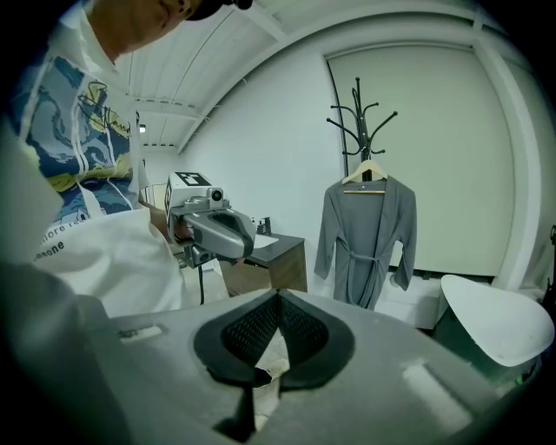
### Quick sanity check: the spot at pixel x=268, y=153 more than 610 mm out from the camera?
Yes.

### Does the photo show a robe?
Yes.

### Checking: how far is the spot at pixel x=345, y=122 from my camera right now? A rough figure will do.
871 mm.

